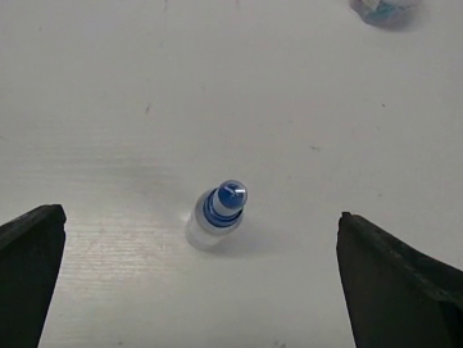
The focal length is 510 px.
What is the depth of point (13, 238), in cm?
11.6
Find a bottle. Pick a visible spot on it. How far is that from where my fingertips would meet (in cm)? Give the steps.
Where the fingertips would meet: pixel (197, 221), depth ~ 14.9 cm
Bottle: pixel (216, 217), depth ~ 29.2 cm
Forward = object depth - fingertip depth = 29.2 - 14.9 = 14.3 cm
Right of the fingertips ~ 0.5 cm
Down from the fingertips ~ 1.4 cm
Distance = sqrt(forward**2 + right**2 + down**2) = sqrt(14.3**2 + 0.5**2 + 1.4**2) = 14.4 cm
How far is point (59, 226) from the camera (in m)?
0.150
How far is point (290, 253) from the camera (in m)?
0.397
